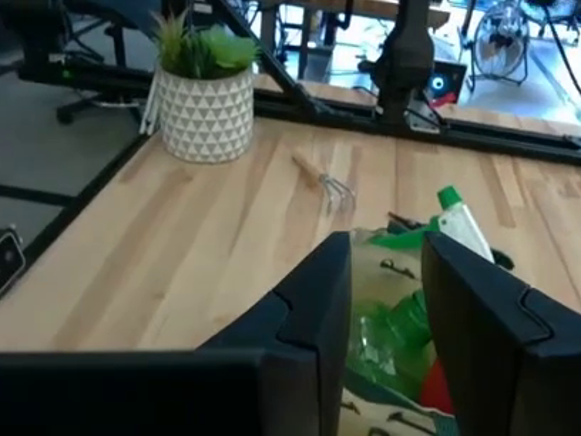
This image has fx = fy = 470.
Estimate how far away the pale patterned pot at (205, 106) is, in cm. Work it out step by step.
Actual size ≈ 12.7 cm
Opposite edges: (158, 116), (252, 116)
Size in pixels = 252 − 158 = 94 px
Distance = focal length × actual size ÷ size in pixels = 470 × 12.7 ÷ 94 = 63.5 cm
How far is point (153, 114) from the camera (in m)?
0.697
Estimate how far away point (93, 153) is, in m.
2.094
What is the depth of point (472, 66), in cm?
337.5
